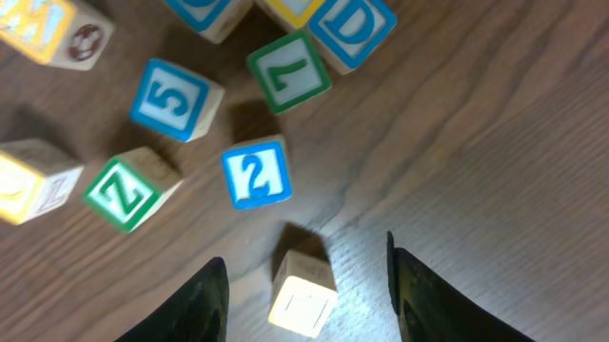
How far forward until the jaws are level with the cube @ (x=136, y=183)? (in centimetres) approximately 6.2 centimetres
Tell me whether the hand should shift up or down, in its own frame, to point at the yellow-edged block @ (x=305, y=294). down
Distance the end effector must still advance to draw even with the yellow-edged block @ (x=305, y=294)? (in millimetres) approximately 50 millimetres
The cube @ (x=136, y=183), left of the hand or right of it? left
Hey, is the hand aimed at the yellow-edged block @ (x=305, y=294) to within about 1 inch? no
